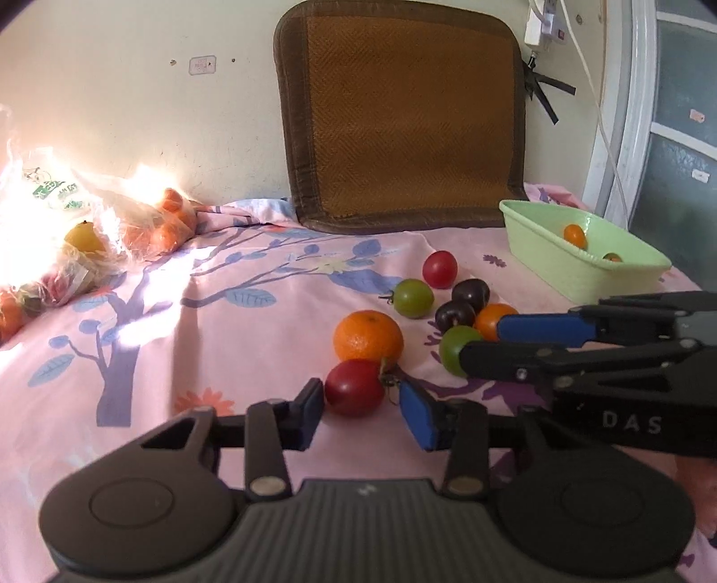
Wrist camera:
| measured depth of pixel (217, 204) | 0.396 meters |
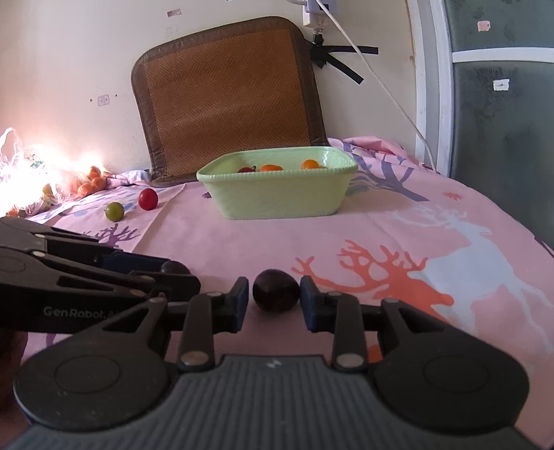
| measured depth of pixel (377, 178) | 0.389 meters |
